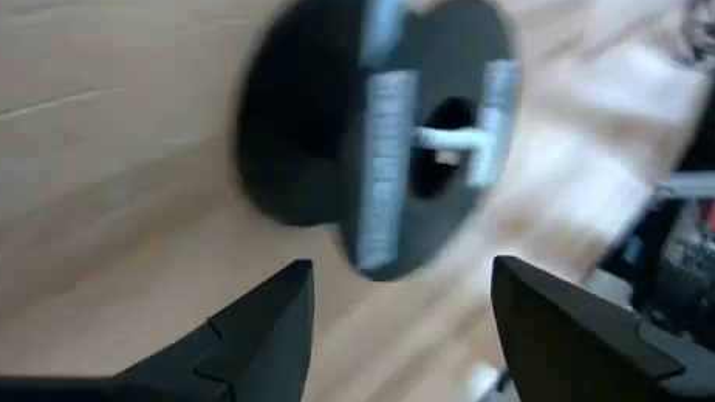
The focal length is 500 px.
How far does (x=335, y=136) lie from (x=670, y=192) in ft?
1.942

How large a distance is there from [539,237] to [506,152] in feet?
0.355

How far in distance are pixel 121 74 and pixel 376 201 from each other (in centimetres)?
5.6

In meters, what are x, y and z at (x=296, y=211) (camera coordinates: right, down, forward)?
(-0.017, 0.003, 0.138)

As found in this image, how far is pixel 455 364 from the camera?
29.5 cm

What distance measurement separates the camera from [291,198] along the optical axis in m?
0.134

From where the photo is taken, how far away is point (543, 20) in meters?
0.207

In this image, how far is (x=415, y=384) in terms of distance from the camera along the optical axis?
0.859ft

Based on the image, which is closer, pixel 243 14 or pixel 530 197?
pixel 243 14

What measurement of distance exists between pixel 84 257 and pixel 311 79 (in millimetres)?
65

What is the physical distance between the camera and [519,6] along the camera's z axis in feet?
0.616

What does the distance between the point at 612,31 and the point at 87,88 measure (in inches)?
10.71

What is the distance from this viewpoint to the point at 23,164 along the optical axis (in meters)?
0.087

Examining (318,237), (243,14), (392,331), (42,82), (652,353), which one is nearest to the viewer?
(652,353)

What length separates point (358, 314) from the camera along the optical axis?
0.631ft

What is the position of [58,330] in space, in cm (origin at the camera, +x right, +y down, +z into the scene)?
(-6.3, 2.7, 10.4)

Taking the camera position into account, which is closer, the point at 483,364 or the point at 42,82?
the point at 42,82

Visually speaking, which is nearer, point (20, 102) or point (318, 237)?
point (20, 102)

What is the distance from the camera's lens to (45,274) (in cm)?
9.7

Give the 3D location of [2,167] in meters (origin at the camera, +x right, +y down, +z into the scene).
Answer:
(-0.061, -0.006, 0.085)

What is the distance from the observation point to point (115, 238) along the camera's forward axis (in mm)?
106

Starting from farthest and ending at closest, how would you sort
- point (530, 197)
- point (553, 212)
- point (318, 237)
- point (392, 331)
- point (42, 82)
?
point (553, 212)
point (530, 197)
point (392, 331)
point (318, 237)
point (42, 82)

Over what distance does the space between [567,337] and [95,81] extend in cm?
9.1
